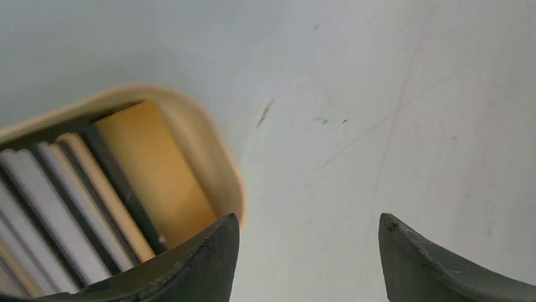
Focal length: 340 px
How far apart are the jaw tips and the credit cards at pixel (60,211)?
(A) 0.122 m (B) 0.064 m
A

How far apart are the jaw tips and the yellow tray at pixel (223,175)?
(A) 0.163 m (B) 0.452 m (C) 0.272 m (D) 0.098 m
D

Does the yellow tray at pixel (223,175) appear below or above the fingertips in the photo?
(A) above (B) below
A

